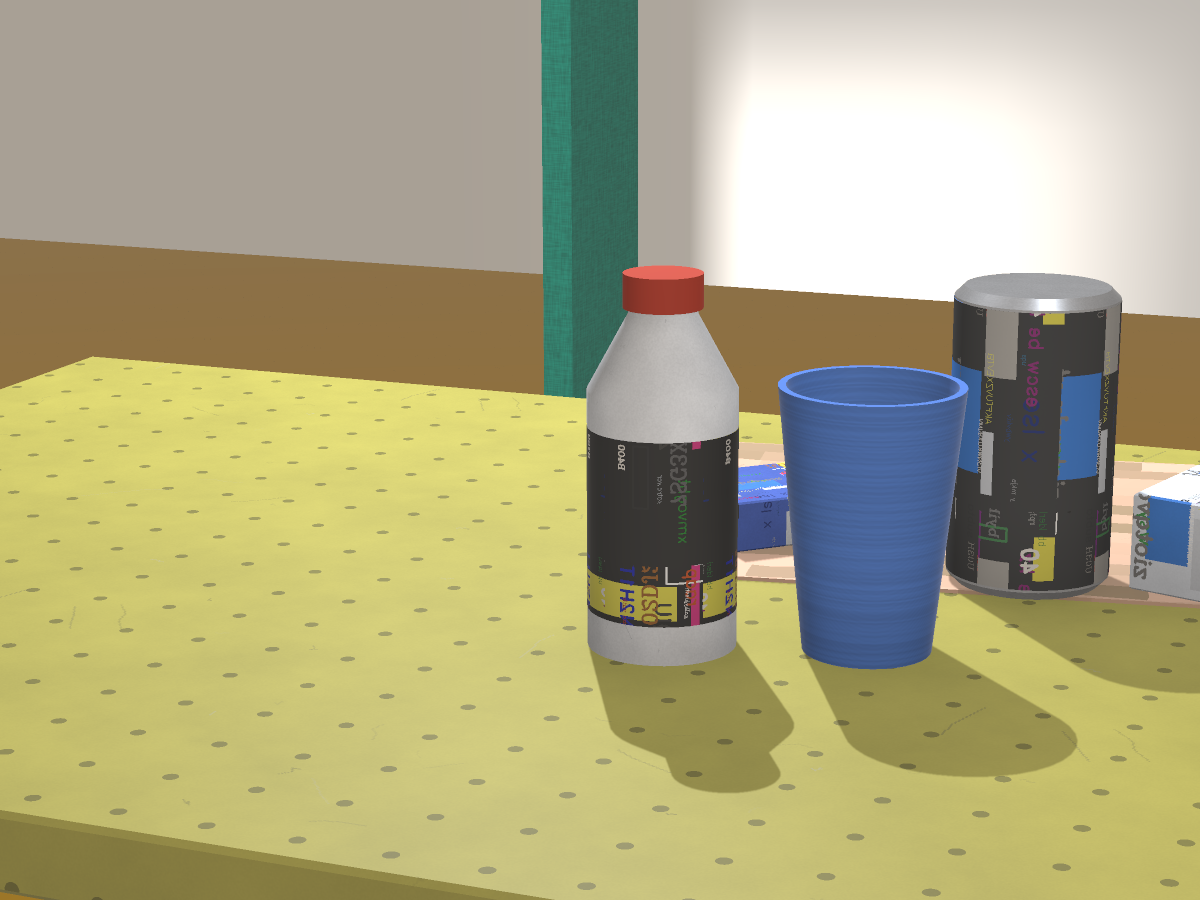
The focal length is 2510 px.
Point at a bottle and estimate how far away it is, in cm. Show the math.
Location: (662, 481)
Opposite edges: (662, 265), (662, 665)
Size in the image = 665 − 265 = 400 px
Actual size ≈ 14.8 cm
Distance = focal length × actual size / size in the image = 2510 × 14.8 / 400 = 92.9 cm
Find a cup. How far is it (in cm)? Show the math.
Location: (870, 507)
Opposite edges: (873, 366), (873, 668)
Size in the image = 668 − 366 = 302 px
Actual size ≈ 11.7 cm
Distance = focal length × actual size / size in the image = 2510 × 11.7 / 302 = 97.2 cm
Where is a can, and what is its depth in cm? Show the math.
Location: (1035, 434)
Opposite edges: (1028, 599), (1038, 273)
Size in the image = √((1038 − 1028)² + (599 − 273)²) = 326 px
Actual size ≈ 13.1 cm
Distance = focal length × actual size / size in the image = 2510 × 13.1 / 326 = 100.9 cm
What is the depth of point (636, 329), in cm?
91.5
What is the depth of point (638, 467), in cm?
91.2
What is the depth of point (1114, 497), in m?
1.152
